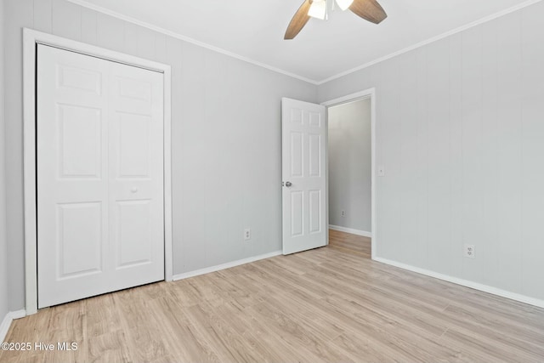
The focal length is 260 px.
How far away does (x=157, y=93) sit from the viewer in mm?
2555

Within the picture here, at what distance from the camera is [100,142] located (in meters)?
2.27

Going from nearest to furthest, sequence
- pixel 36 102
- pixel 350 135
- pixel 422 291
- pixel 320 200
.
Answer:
1. pixel 36 102
2. pixel 422 291
3. pixel 320 200
4. pixel 350 135

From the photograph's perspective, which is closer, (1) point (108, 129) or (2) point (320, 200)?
(1) point (108, 129)

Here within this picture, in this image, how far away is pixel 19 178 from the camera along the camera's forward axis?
196 centimetres

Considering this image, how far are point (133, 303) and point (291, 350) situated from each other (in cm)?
139

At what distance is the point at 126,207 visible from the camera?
7.89ft

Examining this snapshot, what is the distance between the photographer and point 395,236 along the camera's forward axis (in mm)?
3086

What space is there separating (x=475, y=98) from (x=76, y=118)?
3.54 meters

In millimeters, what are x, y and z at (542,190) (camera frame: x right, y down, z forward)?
(2190, 69, 2123)

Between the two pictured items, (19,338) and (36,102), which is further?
(36,102)

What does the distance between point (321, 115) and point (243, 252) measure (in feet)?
7.27

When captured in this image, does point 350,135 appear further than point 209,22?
Yes

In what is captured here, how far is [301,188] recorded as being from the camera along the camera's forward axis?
3.59 metres

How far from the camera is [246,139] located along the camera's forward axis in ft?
10.5

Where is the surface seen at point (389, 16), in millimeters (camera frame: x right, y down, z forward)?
(1056, -1479, 2354)

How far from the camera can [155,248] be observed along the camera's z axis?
2.56 meters

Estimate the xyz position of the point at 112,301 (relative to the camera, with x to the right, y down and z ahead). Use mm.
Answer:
(-1332, 1001, 2193)

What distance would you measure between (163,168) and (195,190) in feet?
1.28

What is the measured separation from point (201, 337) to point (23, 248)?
1526 millimetres

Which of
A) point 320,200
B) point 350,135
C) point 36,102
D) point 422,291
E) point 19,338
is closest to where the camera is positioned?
point 19,338

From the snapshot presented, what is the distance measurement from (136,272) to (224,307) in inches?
38.3

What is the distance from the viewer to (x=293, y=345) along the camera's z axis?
64.0 inches
